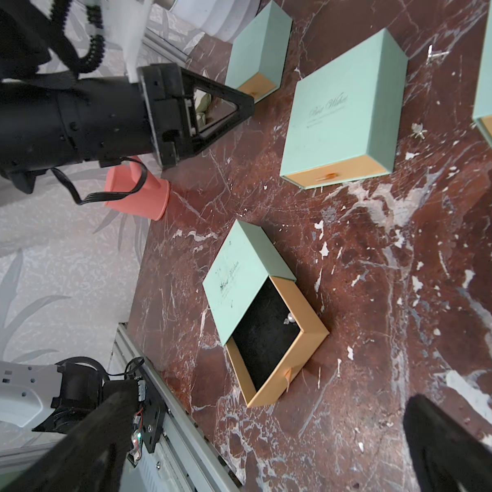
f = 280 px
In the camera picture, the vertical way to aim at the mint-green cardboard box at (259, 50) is up.
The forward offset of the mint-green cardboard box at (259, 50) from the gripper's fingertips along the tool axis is 348 mm.
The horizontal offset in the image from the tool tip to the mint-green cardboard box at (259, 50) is 11 mm to the left.
